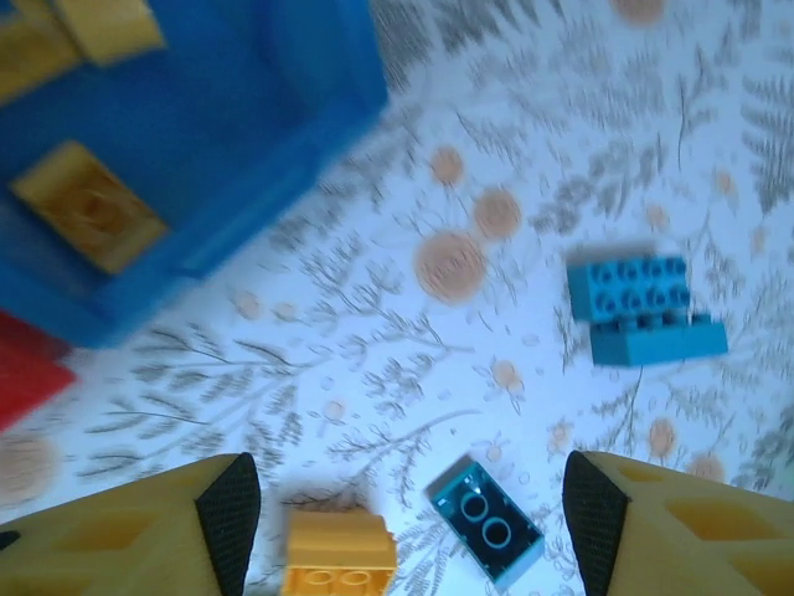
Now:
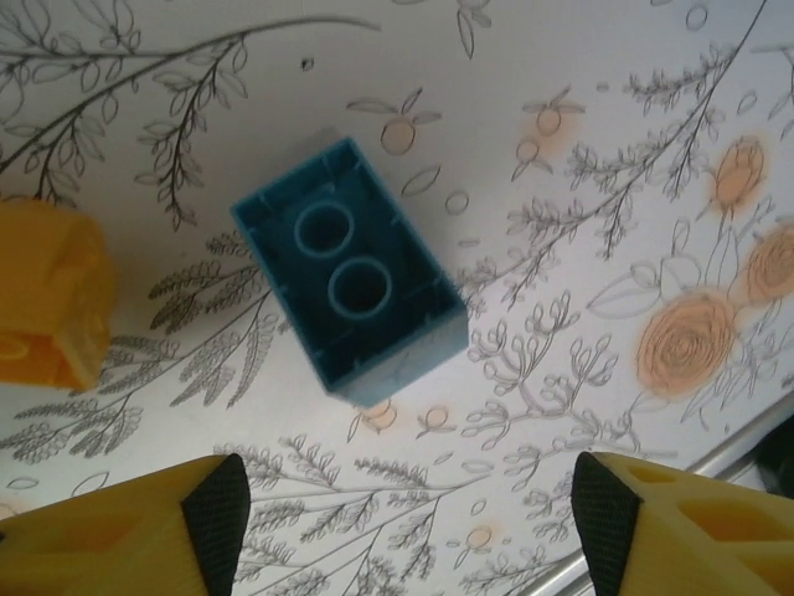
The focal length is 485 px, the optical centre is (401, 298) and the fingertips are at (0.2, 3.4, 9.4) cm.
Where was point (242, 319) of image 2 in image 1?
[432, 552]
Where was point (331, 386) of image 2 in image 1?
[494, 581]
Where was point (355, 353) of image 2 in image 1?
[500, 564]
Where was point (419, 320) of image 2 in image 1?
[526, 546]
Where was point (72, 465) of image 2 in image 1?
out of view
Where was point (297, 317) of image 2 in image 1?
[471, 548]
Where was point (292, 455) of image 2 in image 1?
out of view
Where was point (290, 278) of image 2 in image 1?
[464, 531]
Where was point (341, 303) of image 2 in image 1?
[489, 541]
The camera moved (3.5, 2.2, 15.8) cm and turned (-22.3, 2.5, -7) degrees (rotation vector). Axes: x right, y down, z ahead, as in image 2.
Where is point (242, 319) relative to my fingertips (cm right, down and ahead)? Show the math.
Match in image 1: (432, 552)
Lens distortion: small
With the camera's turn undone = (432, 552) rotated by (22.3, -2.5, 7) degrees = (391, 344)
Parallax in x = 391 − 242 = 149 px
Pixels from centre = 391 − 401 = -10 px
Depth = (focal length × move right − pixels from centre × move ahead) / parallax = (485 × 3.5 − (-10) × 15.8) / 149 = (1697.5 − (-158)) / 149 = 1855.5 / 149 = 12.5 cm
Right of the camera = (x − centre x) × depth / focal length = (242 − 401) × 12.5 / 485 = -4.1 cm
Down from the camera = (y − centre y) × depth / focal length = (319 − 298) × 12.5 / 485 = 0.5 cm
Offset = (right, down, depth) − fingertips = (-4.1, 0.5, 12.5) − (0.2, 3.4, 9.4) = (-4.3, -2.9, 3.1) cm
Would closing now pinch that exact spot? no
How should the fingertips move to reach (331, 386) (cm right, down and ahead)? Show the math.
Match in image 1: (494, 581)
Lens distortion: small
With the camera's turn undone = (494, 581) rotated by (22.3, -2.5, 7) degrees = (442, 372)
Parallax in x = 442 − 331 = 111 px
Pixels from centre = 442 − 401 = 41 px
Depth = (focal length × move right − pixels from centre × move ahead) / parallax = (485 × 3.5 − 41 × 15.8) / 111 = (1697.5 − 647.8) / 111 = 1049.7 / 111 = 9.5 cm
Right of the camera = (x − centre x) × depth / focal length = (331 − 401) × 9.5 / 485 = -1.4 cm
Down from the camera = (y − centre y) × depth / focal length = (386 − 298) × 9.5 / 485 = 1.7 cm
Offset = (right, down, depth) − fingertips = (-1.4, 1.7, 9.5) − (0.2, 3.4, 9.4) = (-1.6, -1.7, 0.1) cm
Would closing now pinch that exact spot? maybe
